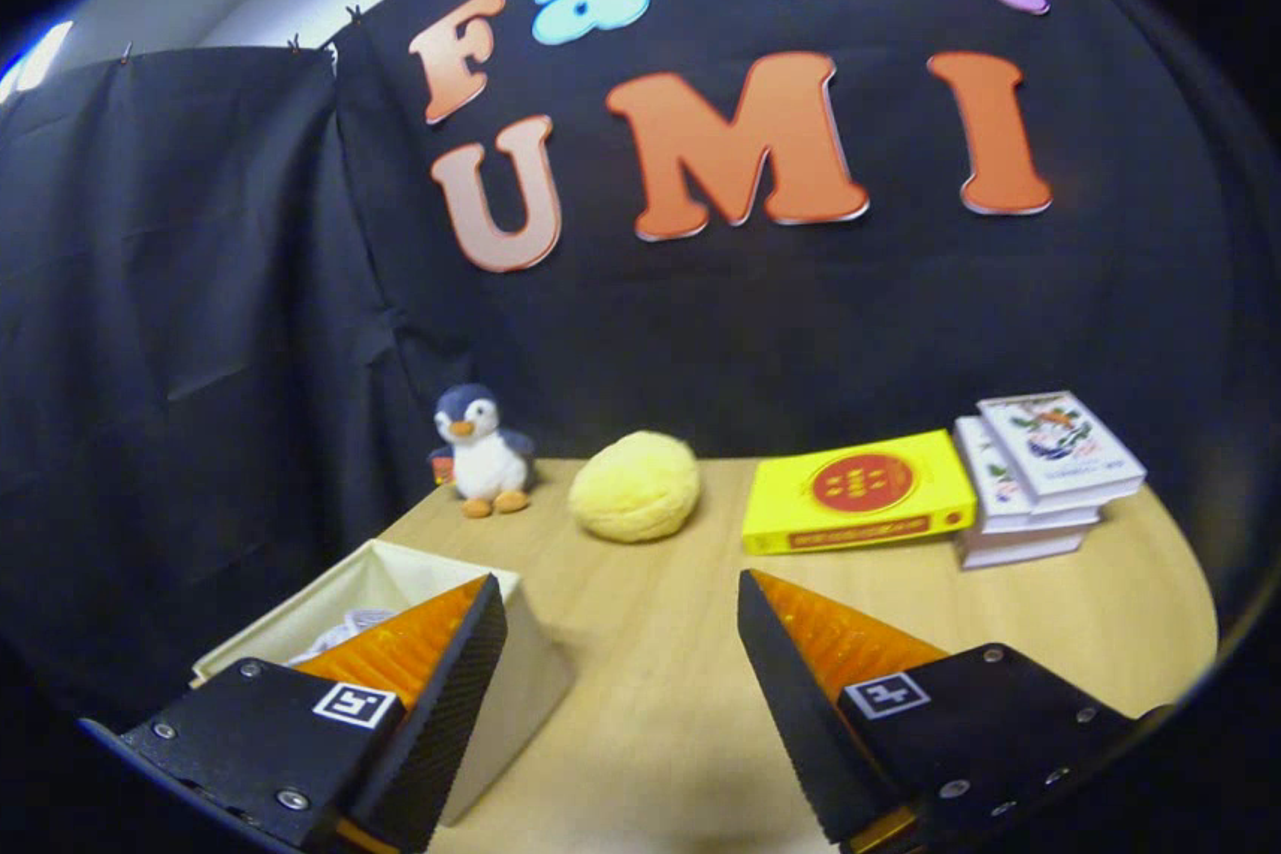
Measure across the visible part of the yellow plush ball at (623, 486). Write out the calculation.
Real size ~ 16.5 cm
Opposite edges: (570, 486), (700, 486)
Size in pixels = 700 - 570 = 130 px
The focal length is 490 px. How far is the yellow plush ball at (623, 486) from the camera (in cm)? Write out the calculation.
Depth = focal length * real size / size in pixels = 490 * 16.5 / 130 = 62.2 cm
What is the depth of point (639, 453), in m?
0.618
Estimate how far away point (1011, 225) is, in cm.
51.7
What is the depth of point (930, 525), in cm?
44.2
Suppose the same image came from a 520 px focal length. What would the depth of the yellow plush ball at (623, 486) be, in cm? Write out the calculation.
Depth = focal length * real size / size in pixels = 520 * 16.5 / 130 = 66.0 cm
